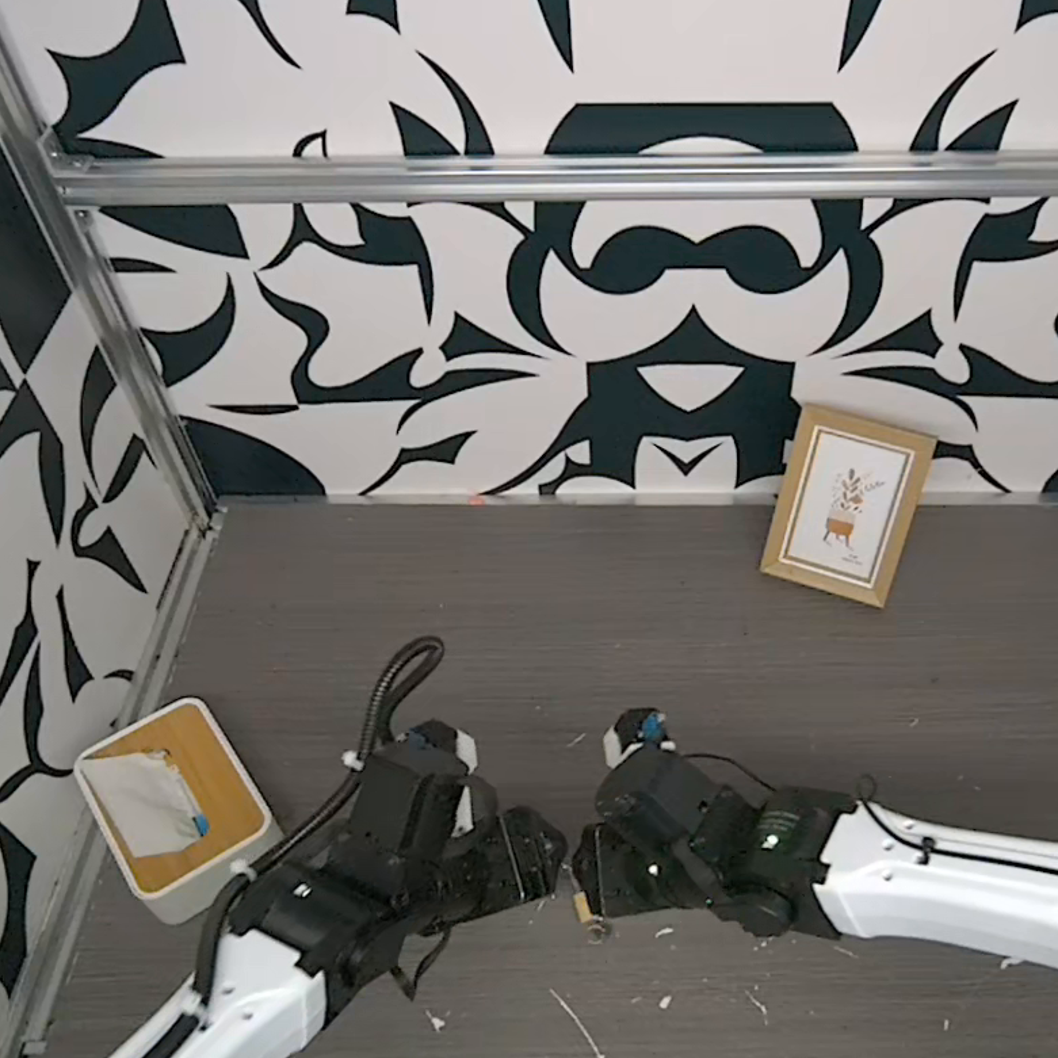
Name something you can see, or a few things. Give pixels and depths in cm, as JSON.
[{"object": "wooden picture frame", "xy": [843, 491], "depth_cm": 111.8}]
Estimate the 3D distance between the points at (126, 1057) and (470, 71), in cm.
80.4
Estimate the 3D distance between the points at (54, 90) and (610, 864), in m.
0.828
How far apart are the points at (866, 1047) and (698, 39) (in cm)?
86.2
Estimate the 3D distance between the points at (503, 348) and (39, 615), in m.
0.534
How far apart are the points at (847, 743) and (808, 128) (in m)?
0.587
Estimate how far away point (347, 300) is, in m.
1.077
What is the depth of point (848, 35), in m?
0.879
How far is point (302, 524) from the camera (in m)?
1.250
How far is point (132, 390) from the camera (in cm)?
111.5
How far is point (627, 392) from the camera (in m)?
1.172
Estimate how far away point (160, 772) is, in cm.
94.6
